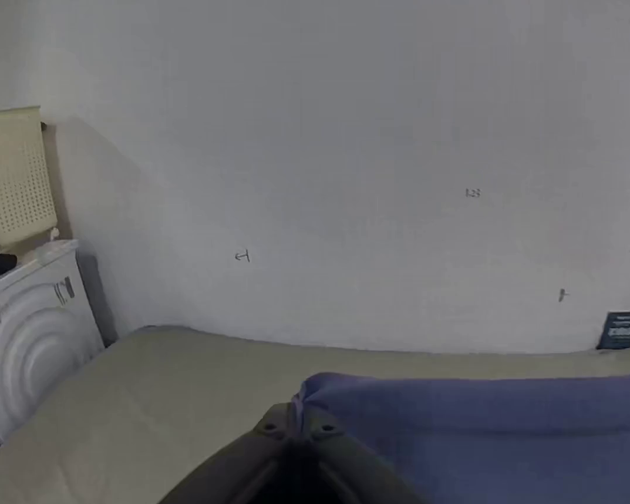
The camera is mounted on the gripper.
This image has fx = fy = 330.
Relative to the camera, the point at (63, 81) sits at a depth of 86.7 cm.
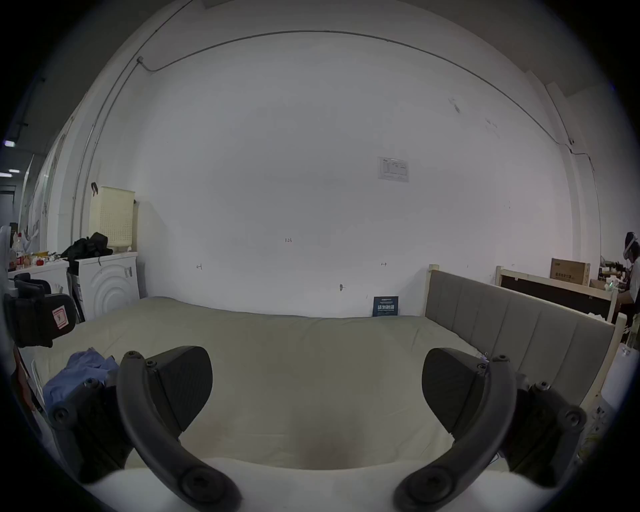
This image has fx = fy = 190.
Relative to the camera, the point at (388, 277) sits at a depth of 117.7 cm.
